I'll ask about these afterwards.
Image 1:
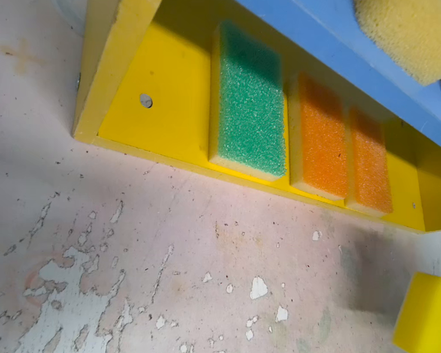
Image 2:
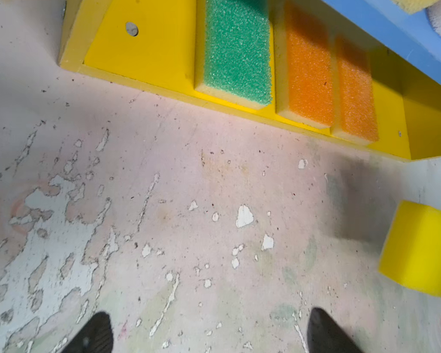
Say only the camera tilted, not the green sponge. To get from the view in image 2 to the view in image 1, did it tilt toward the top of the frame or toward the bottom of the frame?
toward the top of the frame
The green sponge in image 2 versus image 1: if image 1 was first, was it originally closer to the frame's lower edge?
yes
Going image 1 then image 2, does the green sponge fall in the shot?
no
